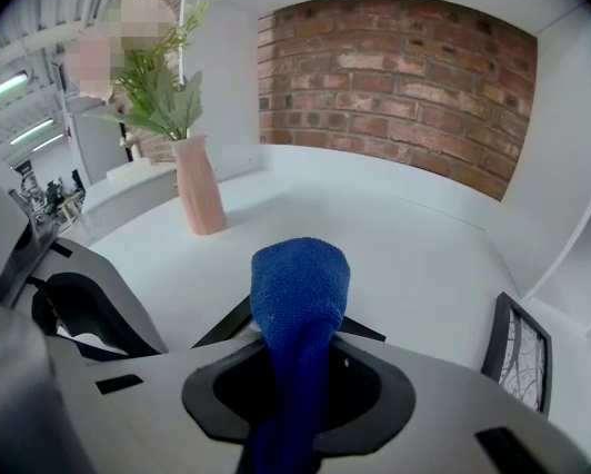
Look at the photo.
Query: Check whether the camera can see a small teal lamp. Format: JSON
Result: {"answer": false}
Query: Find the distance between the pink vase at 199,184 and the point at 287,324. In centimeters, please. No need to be exact. Format: JSON
Result: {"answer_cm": 20}
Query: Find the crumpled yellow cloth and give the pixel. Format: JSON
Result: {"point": null}
Query: I want the one farther from the camera, the point at 220,208 or the point at 286,287. Format: JSON
Result: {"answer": "point at 220,208"}
Query: Locate the blue cloth with one point. Format: JSON
Result: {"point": [300, 283]}
